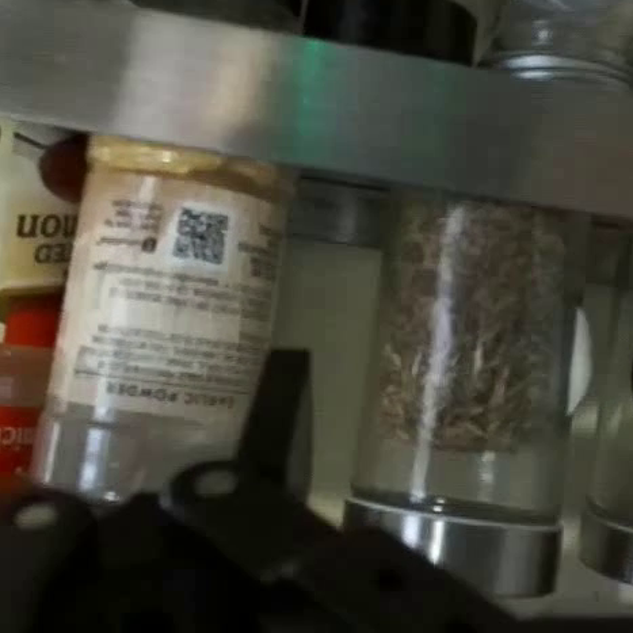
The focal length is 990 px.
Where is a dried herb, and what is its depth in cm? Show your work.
Pixel: (472, 305)
Opposite edges: (462, 451), (487, 204)
Apparent size = √((487 − 462)² + (451 − 204)²) = 248 px
Real size ≈ 4.9 cm
Depth = focal length × real size ÷ apparent size = 990 × 4.9 ÷ 248 = 19.6 cm
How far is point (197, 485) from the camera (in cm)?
11.3
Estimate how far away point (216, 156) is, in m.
0.20
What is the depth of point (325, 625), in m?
0.09
